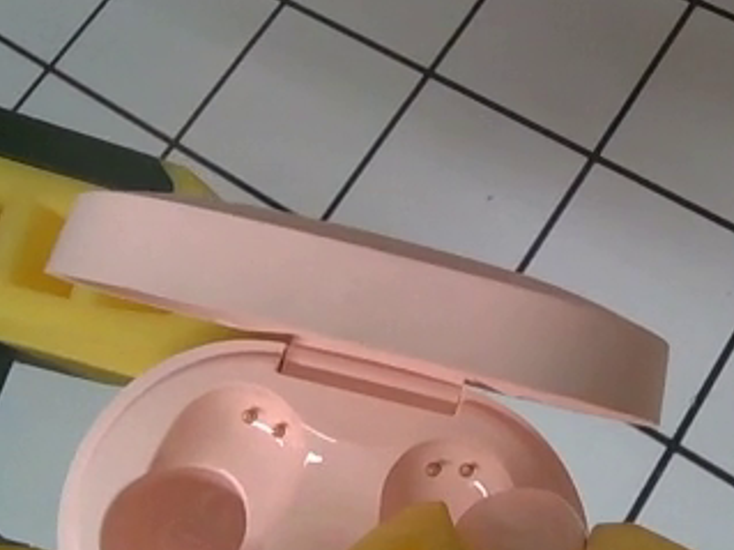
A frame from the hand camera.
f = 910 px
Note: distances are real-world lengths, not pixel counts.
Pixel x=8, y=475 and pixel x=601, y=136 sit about 0.327 meters from each other.
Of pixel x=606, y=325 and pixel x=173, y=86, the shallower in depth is pixel x=606, y=325.
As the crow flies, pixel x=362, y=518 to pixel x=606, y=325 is 0.037 meters.
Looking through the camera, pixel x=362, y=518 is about 0.104 meters away.
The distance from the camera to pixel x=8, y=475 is 0.466 meters.
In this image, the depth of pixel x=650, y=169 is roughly 0.417 meters.
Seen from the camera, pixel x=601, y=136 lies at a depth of 0.429 meters.
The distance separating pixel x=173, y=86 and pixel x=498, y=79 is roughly 0.180 meters.
